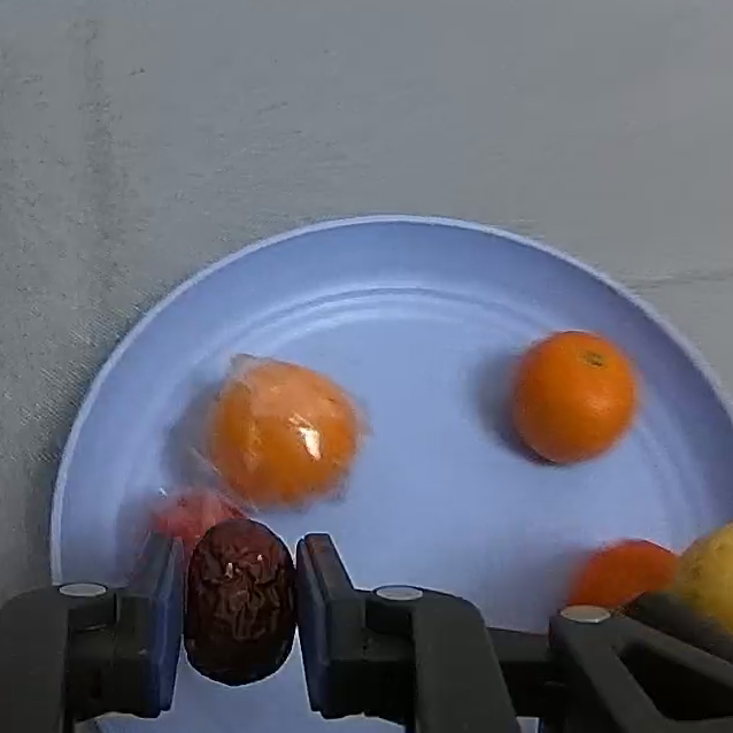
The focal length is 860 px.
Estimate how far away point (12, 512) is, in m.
0.235
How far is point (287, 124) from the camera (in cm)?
32.4
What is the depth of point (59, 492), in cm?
21.2
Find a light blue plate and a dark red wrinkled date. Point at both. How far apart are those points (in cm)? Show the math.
Light blue plate: at (418, 313), depth ≈ 26.3 cm
Dark red wrinkled date: at (240, 572), depth ≈ 13.2 cm
Offset across the image ≈ 7.1 cm
Depth offset = 26.3 - 13.2 = 13.1 cm
Distance = sqrt(offset across the image^2 + depth offset^2) = sqrt(7.1^2 + 13.1^2) = 14.9 cm
